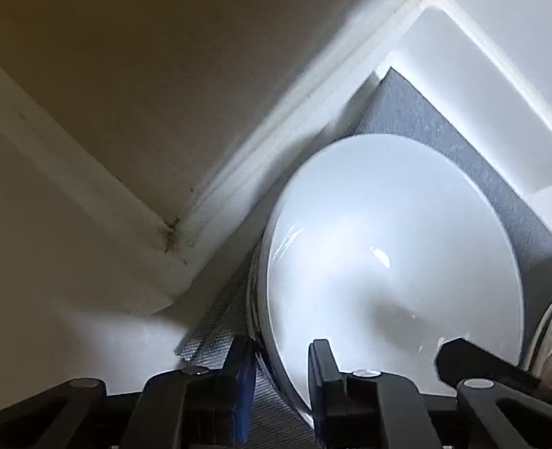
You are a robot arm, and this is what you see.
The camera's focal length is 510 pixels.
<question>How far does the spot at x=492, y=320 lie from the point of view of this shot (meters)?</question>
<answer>Maybe 0.177 m.</answer>
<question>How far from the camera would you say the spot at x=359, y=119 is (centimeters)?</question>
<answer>About 25.2 cm.</answer>
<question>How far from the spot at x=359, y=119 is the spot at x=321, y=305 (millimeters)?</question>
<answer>117 mm</answer>
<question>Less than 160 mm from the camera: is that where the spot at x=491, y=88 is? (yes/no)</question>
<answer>no</answer>
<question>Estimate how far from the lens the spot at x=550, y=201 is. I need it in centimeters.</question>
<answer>I'd say 33.7 cm.</answer>
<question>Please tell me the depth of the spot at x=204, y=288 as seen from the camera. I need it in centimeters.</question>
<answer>About 19.9 cm.</answer>
